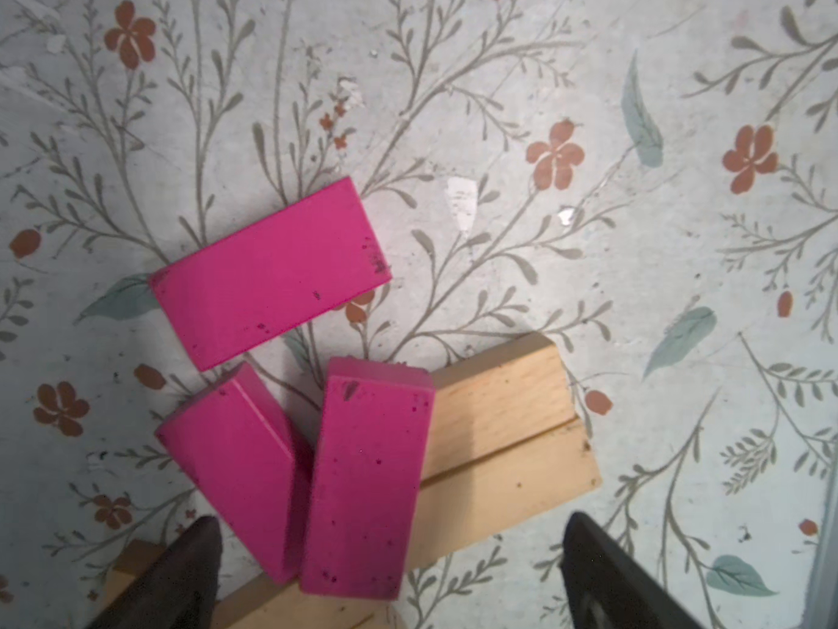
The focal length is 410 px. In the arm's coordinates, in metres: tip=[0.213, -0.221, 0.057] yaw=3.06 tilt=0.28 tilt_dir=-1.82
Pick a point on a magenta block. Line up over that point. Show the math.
Magenta block: at (379, 398)
Going straight down, the gripper lands at: (387, 493)
Error right in the image ~ -0.001 m
Error up in the image ~ 0.025 m
Image right, in the arm's axes = (cos(yaw), sin(yaw)) = (cos(3.06), sin(3.06)) = (-0.997, 0.082)
Image up, in the arm's axes = (-sin(yaw), cos(yaw)) = (-0.082, -0.997)
Move = error right * image right + error up * image up = -0.001 * (-0.997, 0.082) + 0.025 * (-0.082, -0.997) = (-0.001, -0.025) m
Goal = tip + move = (0.213, -0.221) + (-0.001, -0.025) = (0.212, -0.246) m
Distance to move = sqrt((-0.001)**2 + (-0.025)**2) = 0.025 m
Already lined up (within 0.02 m)? 0.025 >= 0.02, so no
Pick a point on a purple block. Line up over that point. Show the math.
Purple block: at (294, 265)
Going straight down, the gripper lands at: (387, 493)
Error right in the image ~ -0.024 m
Error up in the image ~ 0.055 m
Image right, in the arm's axes = (cos(yaw), sin(yaw)) = (cos(3.06), sin(3.06)) = (-0.997, 0.082)
Image up, in the arm's axes = (-sin(yaw), cos(yaw)) = (-0.082, -0.997)
Move = error right * image right + error up * image up = -0.024 * (-0.997, 0.082) + 0.055 * (-0.082, -0.997) = (0.019, -0.057) m
Goal = tip + move = (0.213, -0.221) + (0.019, -0.057) = (0.232, -0.278) m
Distance to move = sqrt(0.019**2 + (-0.057)**2) = 0.060 m
Already lined up (within 0.02 m)? 0.060 >= 0.02, so no
